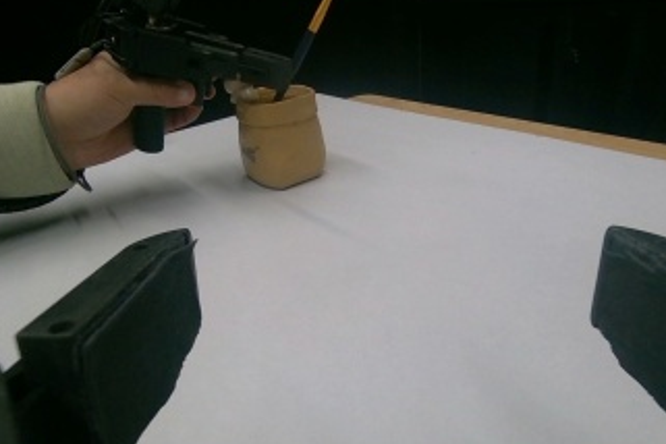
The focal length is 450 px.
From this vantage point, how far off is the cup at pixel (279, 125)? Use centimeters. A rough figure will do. 38 centimeters
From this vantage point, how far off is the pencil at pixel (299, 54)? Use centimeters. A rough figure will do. 37 centimeters
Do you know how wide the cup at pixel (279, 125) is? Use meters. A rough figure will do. 0.07 meters
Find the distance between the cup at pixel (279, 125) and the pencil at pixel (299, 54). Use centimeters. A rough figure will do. 6 centimeters
